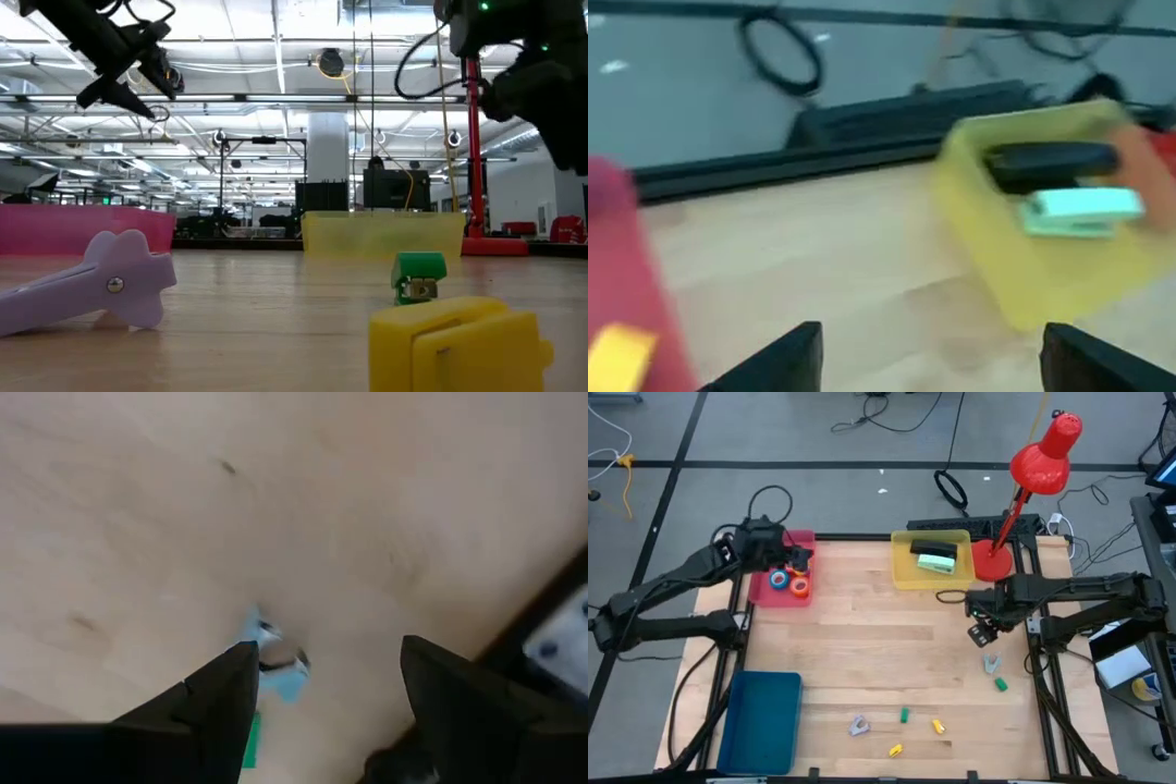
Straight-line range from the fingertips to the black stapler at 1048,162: 40.9 cm.
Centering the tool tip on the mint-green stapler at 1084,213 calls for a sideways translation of 18.2 cm right.
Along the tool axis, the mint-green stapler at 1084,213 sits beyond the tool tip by 35.9 cm.
